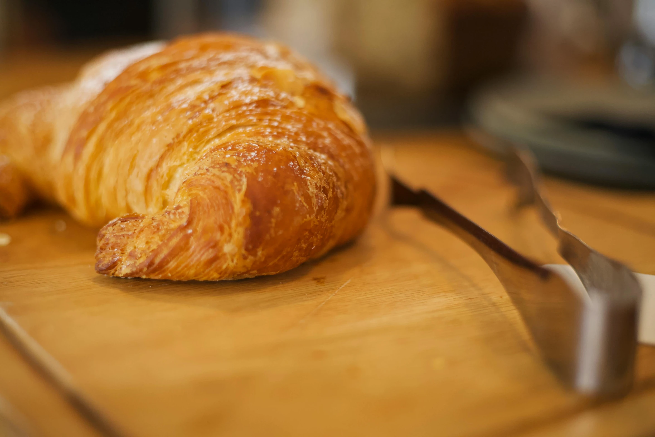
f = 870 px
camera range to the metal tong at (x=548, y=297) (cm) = 28.3
